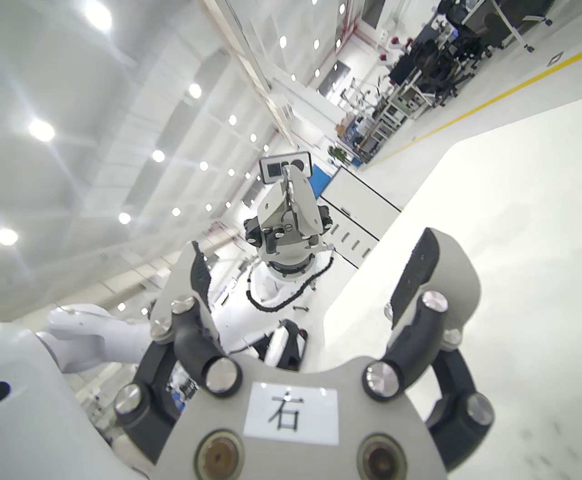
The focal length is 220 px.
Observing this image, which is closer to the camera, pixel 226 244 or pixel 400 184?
pixel 400 184

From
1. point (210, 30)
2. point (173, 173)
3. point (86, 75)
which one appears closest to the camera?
point (86, 75)

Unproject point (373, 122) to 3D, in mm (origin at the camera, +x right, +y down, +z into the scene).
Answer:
(2077, -2824, 5632)

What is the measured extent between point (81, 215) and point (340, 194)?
151.01 inches

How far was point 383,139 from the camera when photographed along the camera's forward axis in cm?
584.0

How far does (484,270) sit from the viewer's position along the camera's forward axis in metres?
0.252

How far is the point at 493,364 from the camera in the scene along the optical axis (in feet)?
0.596

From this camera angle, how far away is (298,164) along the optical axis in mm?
276

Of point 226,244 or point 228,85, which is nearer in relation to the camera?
point 228,85

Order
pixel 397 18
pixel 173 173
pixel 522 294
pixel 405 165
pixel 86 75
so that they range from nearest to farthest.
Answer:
1. pixel 522 294
2. pixel 86 75
3. pixel 405 165
4. pixel 173 173
5. pixel 397 18

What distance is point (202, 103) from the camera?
11.835 ft

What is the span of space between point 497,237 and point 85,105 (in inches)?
141.39

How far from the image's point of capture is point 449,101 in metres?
3.540

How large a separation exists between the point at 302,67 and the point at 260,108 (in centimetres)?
158.6

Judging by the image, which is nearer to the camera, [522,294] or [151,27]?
[522,294]

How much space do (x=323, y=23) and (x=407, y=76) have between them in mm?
2258

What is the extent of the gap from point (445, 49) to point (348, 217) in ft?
13.067

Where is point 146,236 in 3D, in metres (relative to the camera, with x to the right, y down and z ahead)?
(-3.281, 0.151, 4.596)

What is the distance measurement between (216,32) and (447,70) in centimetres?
386.4

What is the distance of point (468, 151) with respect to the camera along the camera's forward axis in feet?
1.478

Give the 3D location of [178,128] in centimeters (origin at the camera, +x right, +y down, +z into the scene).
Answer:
(-198.6, -171.8, 354.5)

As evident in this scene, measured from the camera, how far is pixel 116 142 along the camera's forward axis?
2.805m

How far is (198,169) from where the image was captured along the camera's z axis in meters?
4.640
